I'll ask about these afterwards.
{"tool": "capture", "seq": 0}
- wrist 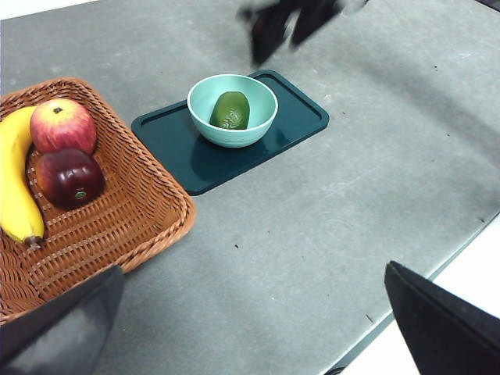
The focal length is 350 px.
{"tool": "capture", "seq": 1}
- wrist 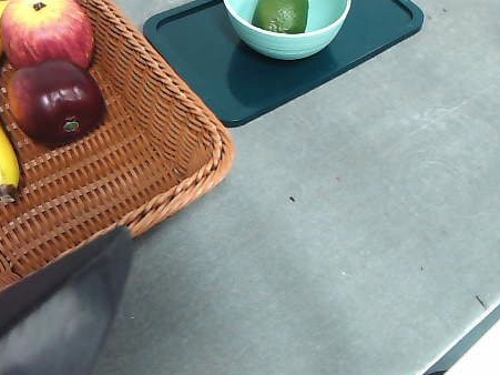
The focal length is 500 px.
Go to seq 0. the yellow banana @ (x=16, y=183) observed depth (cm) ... 37
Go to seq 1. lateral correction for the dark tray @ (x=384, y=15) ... right
